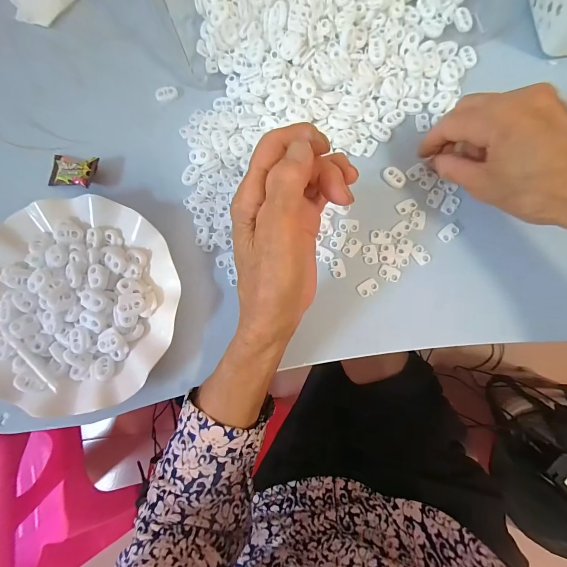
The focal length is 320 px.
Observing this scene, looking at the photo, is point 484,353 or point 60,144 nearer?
point 60,144

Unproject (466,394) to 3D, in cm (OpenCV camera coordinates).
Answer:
(42.1, 25.4, 72.7)

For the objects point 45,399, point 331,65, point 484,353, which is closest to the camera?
point 45,399

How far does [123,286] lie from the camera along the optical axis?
0.881ft

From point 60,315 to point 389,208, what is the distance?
11.92 inches

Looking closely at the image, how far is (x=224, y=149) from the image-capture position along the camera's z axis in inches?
11.93

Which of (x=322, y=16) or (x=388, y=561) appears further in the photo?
(x=322, y=16)

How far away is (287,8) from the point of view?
29.0 centimetres

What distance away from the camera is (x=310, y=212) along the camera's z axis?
0.222m

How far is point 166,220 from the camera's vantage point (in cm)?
28.8

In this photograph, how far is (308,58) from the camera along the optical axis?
0.297 m

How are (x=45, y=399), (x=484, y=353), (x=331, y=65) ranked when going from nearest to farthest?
(x=45, y=399)
(x=331, y=65)
(x=484, y=353)

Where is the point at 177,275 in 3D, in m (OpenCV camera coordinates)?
(-0.092, -0.007, 0.273)

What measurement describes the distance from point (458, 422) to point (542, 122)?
0.368 m

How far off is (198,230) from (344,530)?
1.110 ft

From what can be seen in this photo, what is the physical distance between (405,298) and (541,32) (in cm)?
27.9

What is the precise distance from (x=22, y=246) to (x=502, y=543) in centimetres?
61.7

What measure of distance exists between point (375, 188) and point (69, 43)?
1.195 feet

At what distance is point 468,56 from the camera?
0.304 metres

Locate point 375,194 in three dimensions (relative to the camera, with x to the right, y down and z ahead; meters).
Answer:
(0.086, -0.084, 0.296)

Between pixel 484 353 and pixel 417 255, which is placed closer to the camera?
pixel 417 255

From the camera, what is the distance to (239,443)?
24.8 centimetres

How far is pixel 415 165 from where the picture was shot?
29.7cm
